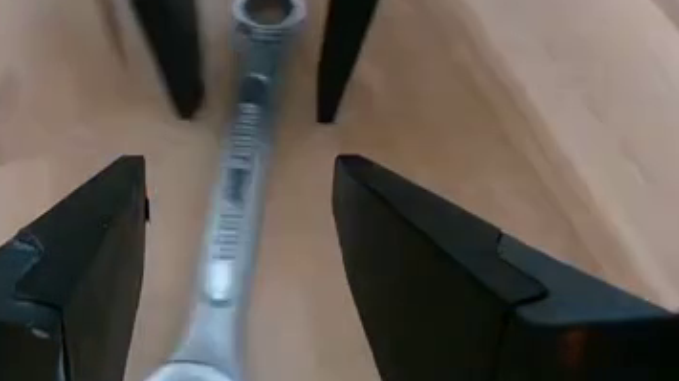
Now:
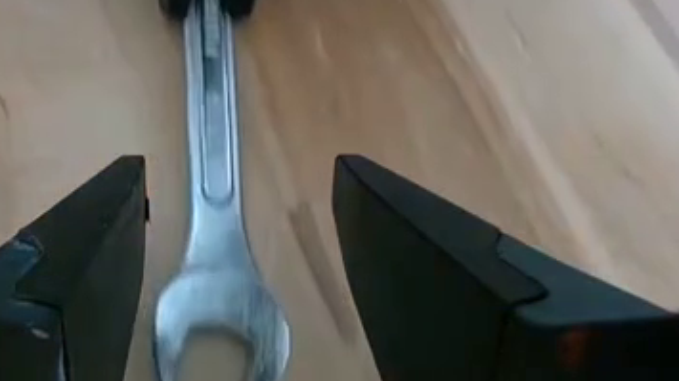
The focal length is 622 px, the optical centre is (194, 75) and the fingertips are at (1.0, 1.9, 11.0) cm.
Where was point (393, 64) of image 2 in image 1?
[500, 197]
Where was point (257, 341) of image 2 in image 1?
out of view
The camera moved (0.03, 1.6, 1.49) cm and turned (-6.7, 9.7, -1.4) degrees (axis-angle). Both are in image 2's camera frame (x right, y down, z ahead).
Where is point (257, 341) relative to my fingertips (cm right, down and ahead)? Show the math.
Same point in image 1: out of view, so can't triangulate
Estimated depth ≈ 11.4 cm
Right of the camera = (x - centre x) · depth / focal length = (257 - 194) · 11.4 / 622 = 1.2 cm
Down from the camera = (y - centre y) · depth / focal length = (341 - 75) · 11.4 / 622 = 4.9 cm
From the fingertips = (right, down, depth) - fingertips = (1.2, 4.9, 11.4) - (1.0, 1.9, 11.0) = (0.2, 3.0, 0.4) cm
If I closed now, would that point be between the fingertips? no
